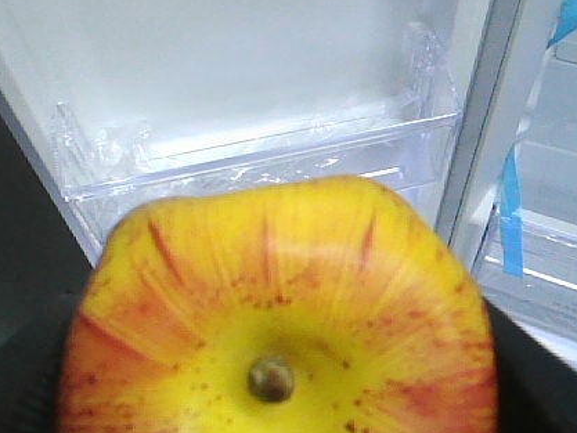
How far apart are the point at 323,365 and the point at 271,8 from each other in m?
0.390

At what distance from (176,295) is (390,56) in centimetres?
44.7

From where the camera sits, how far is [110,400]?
0.288ft

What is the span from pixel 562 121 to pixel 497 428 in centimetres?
121.5

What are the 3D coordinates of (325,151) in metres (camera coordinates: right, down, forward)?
(0.027, -0.046, 0.484)

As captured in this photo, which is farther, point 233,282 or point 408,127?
point 408,127

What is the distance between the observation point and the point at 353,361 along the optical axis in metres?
0.092

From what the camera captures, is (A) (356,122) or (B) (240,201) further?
(A) (356,122)

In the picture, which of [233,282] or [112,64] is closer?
[233,282]

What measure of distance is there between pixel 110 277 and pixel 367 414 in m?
0.039

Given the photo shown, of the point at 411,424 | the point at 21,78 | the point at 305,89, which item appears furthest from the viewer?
the point at 305,89

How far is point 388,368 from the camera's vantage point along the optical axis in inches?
3.60

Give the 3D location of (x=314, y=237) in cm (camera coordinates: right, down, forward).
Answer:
(0.4, 0.3, 9.3)

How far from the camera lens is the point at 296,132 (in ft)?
1.800

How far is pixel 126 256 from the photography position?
9.5 centimetres

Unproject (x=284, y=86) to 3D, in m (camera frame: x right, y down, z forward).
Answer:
(-0.003, -0.099, 0.515)

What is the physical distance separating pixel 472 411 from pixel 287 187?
0.127 ft

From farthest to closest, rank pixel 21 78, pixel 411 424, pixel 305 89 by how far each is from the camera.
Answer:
pixel 305 89
pixel 21 78
pixel 411 424

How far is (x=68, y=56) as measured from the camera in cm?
43.6

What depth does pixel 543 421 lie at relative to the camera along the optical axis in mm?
81

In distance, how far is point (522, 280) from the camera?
0.992 meters

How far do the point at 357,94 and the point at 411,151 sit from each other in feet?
0.252

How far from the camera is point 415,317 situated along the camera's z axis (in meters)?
0.092
